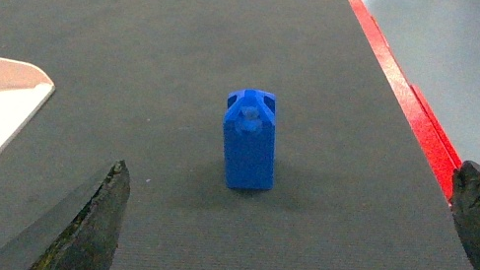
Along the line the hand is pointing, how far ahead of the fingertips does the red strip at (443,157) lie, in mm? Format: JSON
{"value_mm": 255}
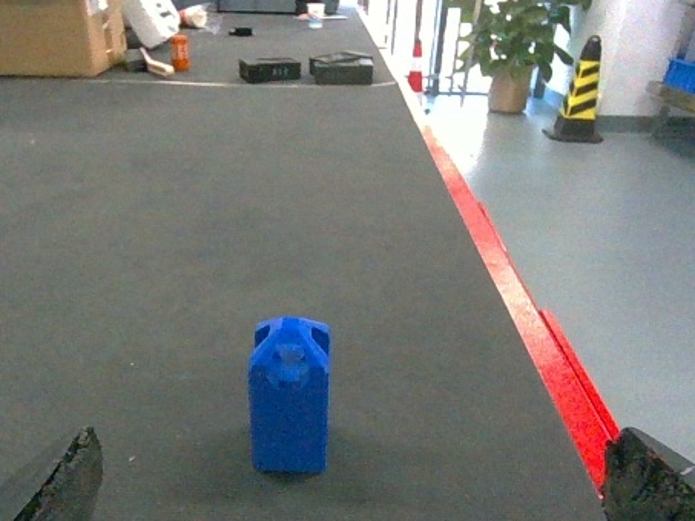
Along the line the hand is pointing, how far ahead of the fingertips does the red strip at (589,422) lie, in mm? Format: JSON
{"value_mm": 255}
